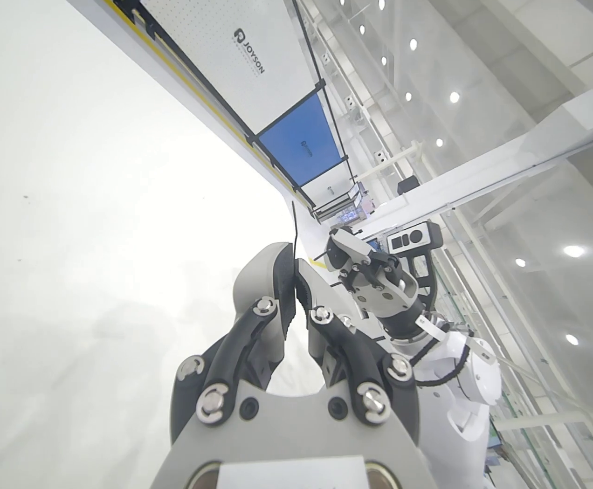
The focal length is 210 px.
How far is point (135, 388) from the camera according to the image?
0.508 ft

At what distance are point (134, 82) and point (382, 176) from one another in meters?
4.62

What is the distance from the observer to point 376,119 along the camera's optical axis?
4.57 m

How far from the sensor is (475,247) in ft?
12.96

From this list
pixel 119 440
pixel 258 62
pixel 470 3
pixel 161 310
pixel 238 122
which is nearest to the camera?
pixel 119 440

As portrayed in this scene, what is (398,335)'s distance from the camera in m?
0.25

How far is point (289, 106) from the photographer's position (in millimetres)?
1794

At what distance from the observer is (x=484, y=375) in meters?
0.23

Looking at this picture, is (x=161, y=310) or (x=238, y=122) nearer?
(x=161, y=310)

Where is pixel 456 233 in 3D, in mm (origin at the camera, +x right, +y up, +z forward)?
(3070, 207, 4088)

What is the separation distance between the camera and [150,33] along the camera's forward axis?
48.96 inches

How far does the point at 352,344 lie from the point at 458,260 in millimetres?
5386

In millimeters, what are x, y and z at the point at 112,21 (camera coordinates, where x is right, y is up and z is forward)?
(-930, 1121, 1044)

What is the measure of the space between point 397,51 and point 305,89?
139.29 inches

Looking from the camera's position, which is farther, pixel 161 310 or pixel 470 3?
pixel 470 3

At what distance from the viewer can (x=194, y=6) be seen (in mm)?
1190

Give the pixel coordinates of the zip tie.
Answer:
(296, 233)

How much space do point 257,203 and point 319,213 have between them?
2.85 metres
